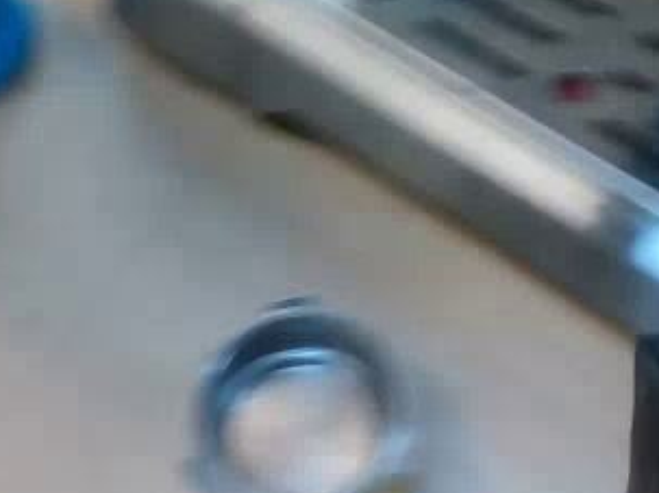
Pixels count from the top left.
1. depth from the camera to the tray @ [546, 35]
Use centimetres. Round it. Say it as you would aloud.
Thirty-nine centimetres.
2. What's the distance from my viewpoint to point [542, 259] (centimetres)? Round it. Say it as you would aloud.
Thirty-nine centimetres.
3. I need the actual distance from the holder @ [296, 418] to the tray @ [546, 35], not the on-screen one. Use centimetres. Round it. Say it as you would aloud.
Thirteen centimetres.
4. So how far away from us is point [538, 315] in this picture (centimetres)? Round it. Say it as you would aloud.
Forty-one centimetres.
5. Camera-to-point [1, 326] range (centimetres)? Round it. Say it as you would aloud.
Forty-two centimetres.
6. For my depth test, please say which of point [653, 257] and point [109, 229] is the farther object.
Point [109, 229].
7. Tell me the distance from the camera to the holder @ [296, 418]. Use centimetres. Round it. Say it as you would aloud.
Forty centimetres.
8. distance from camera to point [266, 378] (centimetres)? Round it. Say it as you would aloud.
Thirty-nine centimetres.
